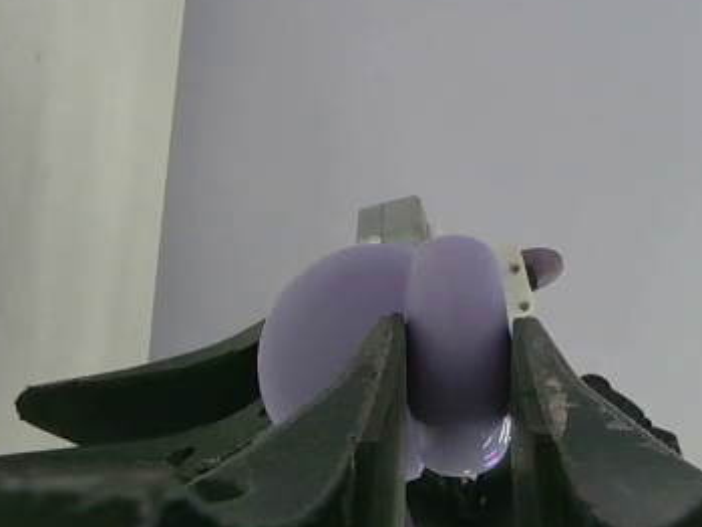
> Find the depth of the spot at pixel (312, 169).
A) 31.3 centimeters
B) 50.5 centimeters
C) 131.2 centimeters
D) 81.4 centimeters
D)
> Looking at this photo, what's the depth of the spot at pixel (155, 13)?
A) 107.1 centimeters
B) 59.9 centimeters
B)
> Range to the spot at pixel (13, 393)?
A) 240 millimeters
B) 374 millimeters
B)
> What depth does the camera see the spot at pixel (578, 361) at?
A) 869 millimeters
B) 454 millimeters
A)
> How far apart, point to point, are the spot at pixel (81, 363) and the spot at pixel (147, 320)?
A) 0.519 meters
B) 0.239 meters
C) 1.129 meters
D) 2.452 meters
B)
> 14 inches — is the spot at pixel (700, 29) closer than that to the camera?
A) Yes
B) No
B)
